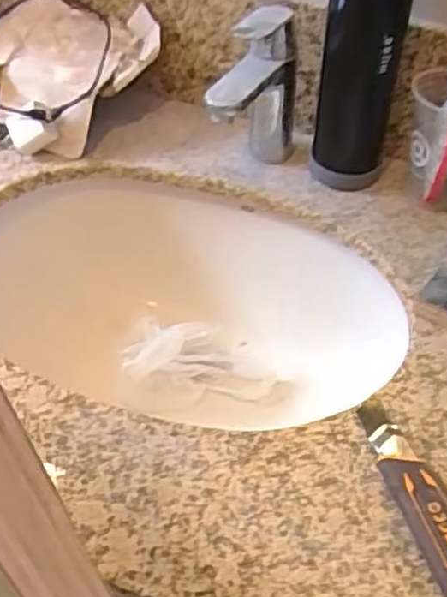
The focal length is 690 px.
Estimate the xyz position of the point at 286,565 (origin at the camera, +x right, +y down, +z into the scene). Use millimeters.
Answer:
(43, 182, 452)

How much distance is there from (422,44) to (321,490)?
47.4 cm

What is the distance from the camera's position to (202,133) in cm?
85.5

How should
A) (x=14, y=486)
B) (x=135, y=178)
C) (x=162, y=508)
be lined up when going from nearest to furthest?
(x=14, y=486)
(x=162, y=508)
(x=135, y=178)

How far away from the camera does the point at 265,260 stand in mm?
844

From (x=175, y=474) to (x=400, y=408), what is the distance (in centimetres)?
19.1

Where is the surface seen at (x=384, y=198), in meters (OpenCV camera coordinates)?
(0.177, -0.109, 0.763)

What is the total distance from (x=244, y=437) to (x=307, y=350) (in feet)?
1.128

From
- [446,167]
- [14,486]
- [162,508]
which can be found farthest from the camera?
[446,167]

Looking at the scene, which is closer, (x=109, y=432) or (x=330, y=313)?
(x=109, y=432)

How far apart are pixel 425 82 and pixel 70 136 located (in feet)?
1.273

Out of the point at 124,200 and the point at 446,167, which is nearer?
the point at 446,167

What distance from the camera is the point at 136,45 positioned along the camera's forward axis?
0.846 m

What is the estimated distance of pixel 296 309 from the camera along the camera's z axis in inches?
33.69

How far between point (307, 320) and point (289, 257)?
0.271 ft

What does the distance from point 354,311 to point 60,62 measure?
44.9 centimetres

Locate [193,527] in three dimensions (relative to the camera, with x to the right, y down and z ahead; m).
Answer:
(-0.022, 0.161, 0.474)

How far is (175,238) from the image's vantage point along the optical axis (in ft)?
2.769

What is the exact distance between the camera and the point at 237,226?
83.3cm

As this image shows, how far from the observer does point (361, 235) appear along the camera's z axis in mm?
719

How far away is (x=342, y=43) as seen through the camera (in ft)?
2.338

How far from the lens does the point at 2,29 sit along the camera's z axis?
82.8 centimetres

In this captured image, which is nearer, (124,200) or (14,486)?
(14,486)
